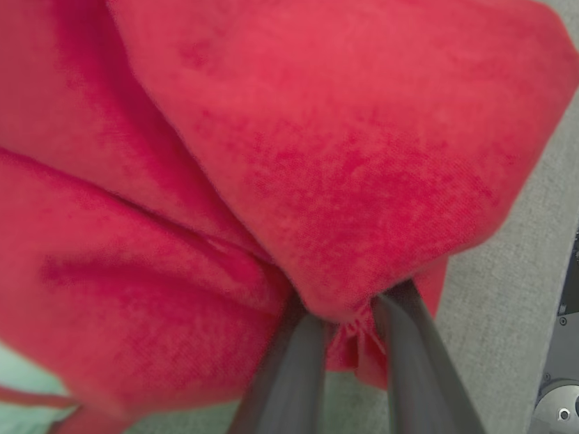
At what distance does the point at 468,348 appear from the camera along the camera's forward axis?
11.0 cm

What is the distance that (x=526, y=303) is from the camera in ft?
0.39

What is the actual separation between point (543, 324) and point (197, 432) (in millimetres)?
126

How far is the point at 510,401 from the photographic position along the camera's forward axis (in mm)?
110

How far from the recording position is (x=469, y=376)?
0.11 m

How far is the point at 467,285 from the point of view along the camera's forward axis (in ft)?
0.37

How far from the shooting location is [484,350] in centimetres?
11.1

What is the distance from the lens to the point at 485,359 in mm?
111

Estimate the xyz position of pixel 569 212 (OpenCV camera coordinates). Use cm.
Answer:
(12.2, -0.2, 13.1)

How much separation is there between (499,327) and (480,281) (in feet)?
0.06

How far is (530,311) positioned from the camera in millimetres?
118

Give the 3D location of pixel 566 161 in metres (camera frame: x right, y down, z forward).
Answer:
(0.123, -0.025, 0.134)

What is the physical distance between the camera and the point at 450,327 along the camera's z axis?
11.0 centimetres

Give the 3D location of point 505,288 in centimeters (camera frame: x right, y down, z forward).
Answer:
(8.1, 2.7, 11.7)
